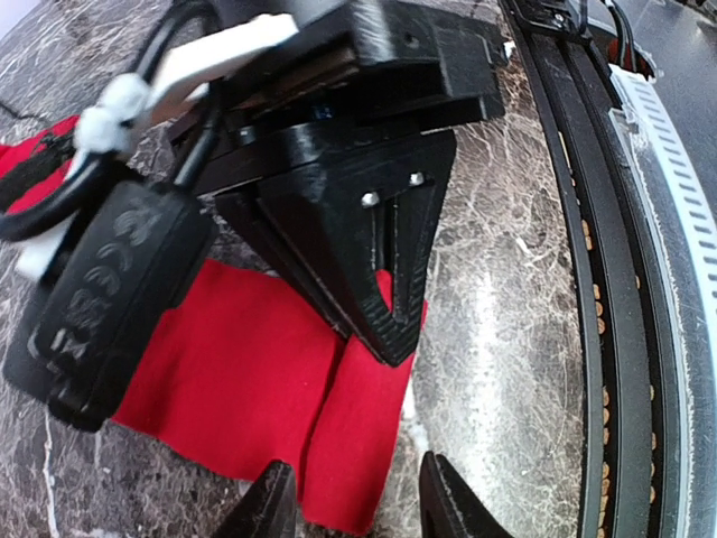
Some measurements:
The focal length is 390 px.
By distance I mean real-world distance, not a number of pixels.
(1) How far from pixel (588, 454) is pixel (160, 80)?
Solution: They're about 7.3 inches apart.
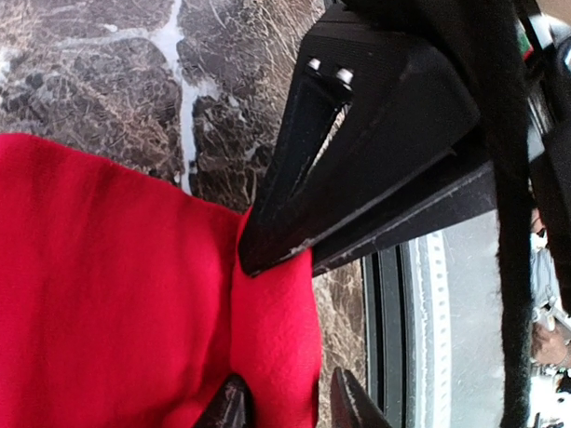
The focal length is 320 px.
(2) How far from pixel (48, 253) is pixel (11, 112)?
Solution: They're about 1.7 inches apart.
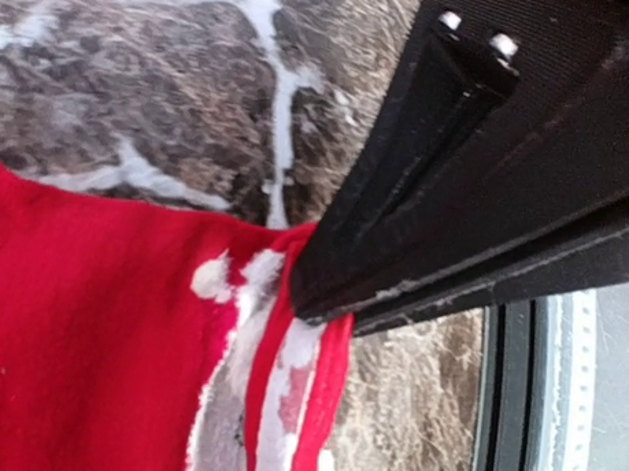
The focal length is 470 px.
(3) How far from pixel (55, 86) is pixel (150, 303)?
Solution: They're about 2.1 inches apart.
